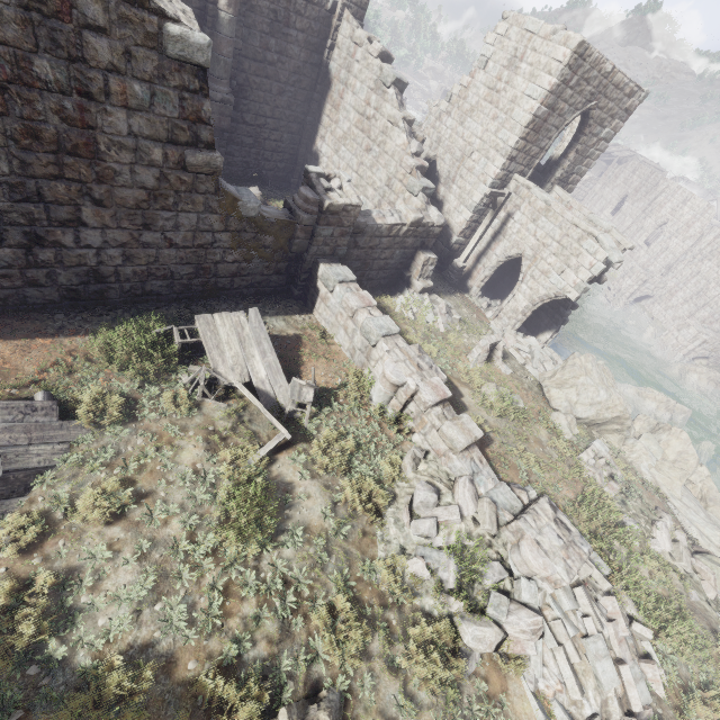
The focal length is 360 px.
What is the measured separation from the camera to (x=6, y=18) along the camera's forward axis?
4953 millimetres

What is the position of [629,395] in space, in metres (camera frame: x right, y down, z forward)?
(16.11, 2.12, 21.53)

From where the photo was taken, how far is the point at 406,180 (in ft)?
45.6

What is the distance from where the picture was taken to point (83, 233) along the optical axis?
742 cm

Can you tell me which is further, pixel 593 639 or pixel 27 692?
pixel 593 639

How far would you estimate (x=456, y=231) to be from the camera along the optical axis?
17781mm

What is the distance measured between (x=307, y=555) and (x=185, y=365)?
5020mm

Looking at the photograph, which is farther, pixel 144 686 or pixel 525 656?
pixel 525 656

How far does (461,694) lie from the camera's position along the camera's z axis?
5555 millimetres

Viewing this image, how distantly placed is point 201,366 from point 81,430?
2669 millimetres

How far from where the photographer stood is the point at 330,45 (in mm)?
15398

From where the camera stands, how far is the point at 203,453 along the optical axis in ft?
22.9

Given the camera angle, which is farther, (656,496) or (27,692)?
(656,496)

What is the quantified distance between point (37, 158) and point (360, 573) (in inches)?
358

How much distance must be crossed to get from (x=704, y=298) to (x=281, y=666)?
140 ft

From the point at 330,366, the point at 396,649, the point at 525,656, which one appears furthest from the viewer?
the point at 330,366

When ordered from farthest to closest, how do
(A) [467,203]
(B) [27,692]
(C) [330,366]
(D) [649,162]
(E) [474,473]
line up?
(D) [649,162] → (A) [467,203] → (C) [330,366] → (E) [474,473] → (B) [27,692]

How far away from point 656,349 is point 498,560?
33413 mm

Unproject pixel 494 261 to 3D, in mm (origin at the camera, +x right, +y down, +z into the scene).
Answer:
(6465, -4734, 17312)

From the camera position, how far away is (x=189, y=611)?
5.19 metres

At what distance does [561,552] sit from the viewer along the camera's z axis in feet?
22.8

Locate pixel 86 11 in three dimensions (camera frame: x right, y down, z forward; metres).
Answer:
(-4.03, -5.12, 5.29)

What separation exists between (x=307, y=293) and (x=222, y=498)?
279 inches
